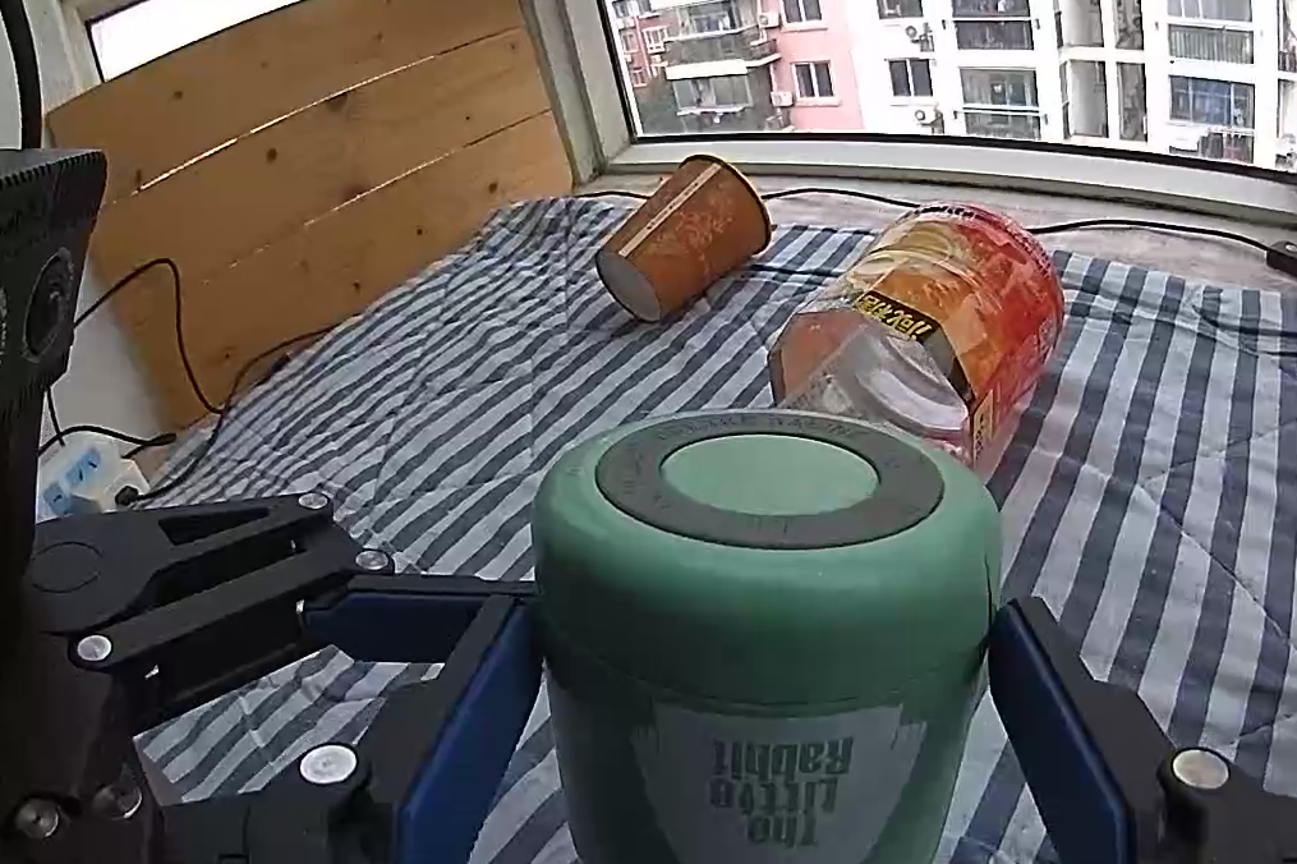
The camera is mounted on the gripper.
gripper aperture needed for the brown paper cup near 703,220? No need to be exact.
Approx. 6 cm
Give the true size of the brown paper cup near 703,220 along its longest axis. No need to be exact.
Approx. 10 cm
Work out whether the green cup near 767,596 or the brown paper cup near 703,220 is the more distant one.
The brown paper cup
